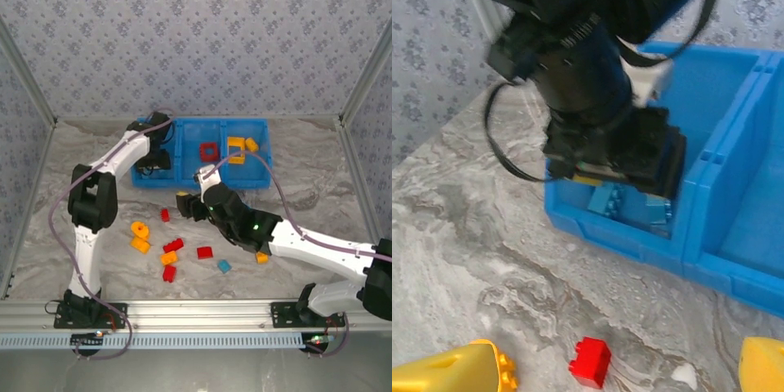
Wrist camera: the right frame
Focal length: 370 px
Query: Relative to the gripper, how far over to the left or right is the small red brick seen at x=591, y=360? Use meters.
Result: Approximately 0.018 meters to the left.
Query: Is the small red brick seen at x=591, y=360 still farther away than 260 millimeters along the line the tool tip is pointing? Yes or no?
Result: no
